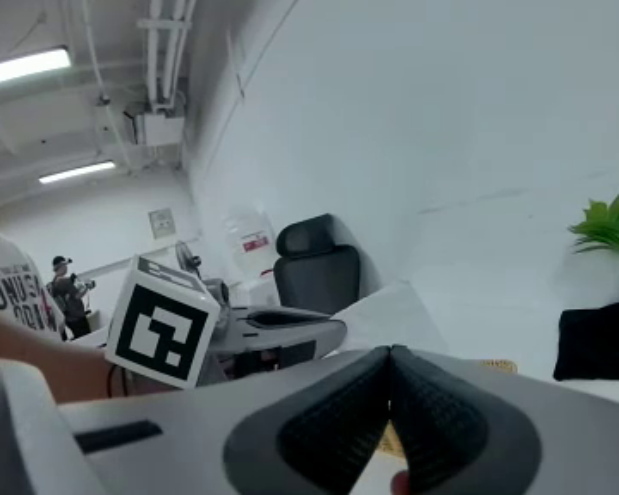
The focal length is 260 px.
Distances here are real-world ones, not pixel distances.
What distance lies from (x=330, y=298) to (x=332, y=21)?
3.630 ft

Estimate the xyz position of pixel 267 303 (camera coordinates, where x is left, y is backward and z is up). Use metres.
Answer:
(0.276, -1.739, -0.358)

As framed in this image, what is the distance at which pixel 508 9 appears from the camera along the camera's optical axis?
312mm

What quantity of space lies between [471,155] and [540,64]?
0.267 meters

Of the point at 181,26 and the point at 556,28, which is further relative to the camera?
the point at 181,26

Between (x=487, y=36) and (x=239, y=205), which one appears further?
(x=239, y=205)

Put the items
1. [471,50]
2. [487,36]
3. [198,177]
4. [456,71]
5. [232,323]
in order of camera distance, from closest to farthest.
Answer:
1. [232,323]
2. [487,36]
3. [471,50]
4. [456,71]
5. [198,177]

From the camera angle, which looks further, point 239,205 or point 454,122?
point 239,205

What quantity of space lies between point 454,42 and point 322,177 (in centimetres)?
74.7

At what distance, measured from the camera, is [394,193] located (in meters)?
0.782

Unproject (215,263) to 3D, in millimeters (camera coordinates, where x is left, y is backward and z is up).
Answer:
(1499, -4311, -267)

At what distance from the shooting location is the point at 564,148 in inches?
12.83

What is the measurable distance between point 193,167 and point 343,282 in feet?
12.532

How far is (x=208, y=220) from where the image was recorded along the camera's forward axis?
3.847m

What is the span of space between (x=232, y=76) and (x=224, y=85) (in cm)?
25.6

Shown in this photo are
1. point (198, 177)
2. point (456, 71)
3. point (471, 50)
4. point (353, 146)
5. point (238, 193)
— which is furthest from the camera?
point (198, 177)

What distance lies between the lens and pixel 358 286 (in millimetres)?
999

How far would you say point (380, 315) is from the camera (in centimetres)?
24.9

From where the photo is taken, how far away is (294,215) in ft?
4.748

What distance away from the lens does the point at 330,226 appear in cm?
116.2

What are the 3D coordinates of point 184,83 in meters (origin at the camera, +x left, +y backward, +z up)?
(1.718, -3.014, 2.002)

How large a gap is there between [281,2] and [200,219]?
3961mm

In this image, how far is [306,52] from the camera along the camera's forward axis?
0.965 m
